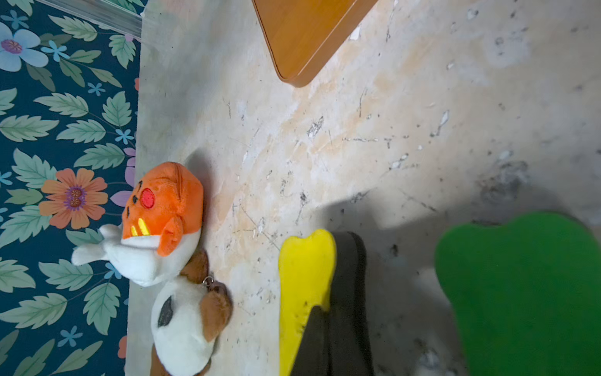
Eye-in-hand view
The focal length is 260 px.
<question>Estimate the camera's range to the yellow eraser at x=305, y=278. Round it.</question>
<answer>10 centimetres</answer>
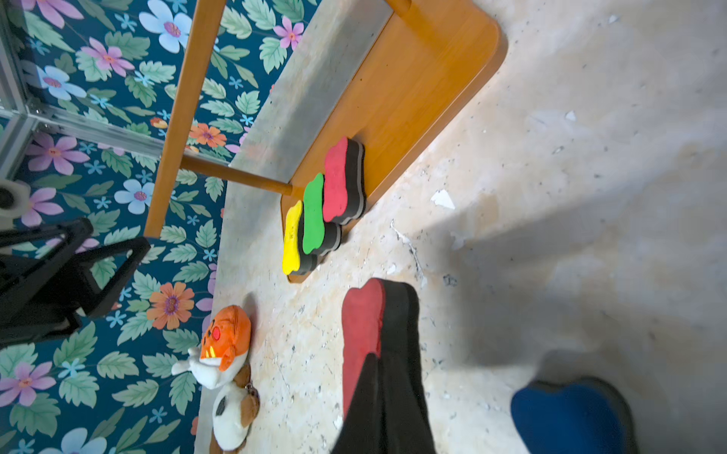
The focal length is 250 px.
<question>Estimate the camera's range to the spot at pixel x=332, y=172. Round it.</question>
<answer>23 centimetres</answer>
